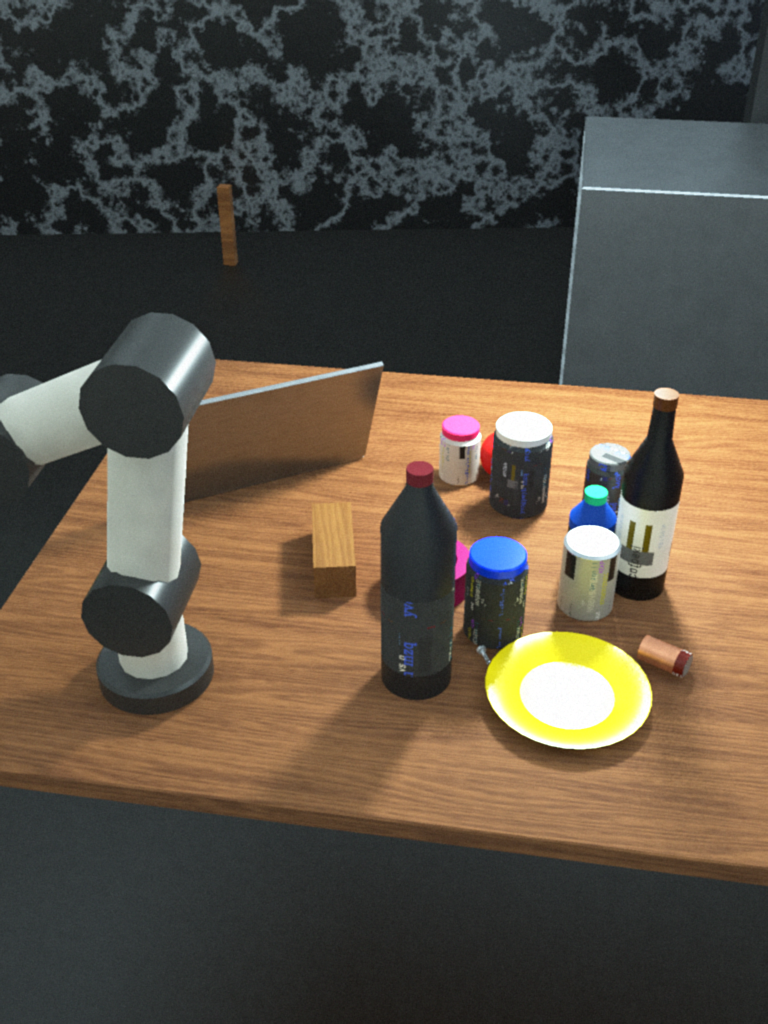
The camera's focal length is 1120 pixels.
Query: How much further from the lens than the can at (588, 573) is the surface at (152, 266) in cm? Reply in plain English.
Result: From the camera, the surface at (152, 266) is more distant than the can at (588, 573) by 311 centimeters.
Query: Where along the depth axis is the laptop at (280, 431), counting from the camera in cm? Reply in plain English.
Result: The laptop at (280, 431) sits 167 centimeters from the camera.
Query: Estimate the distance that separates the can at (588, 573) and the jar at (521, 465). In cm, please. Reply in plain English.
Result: The vector from the can at (588, 573) to the jar at (521, 465) has a length of 24 centimeters.
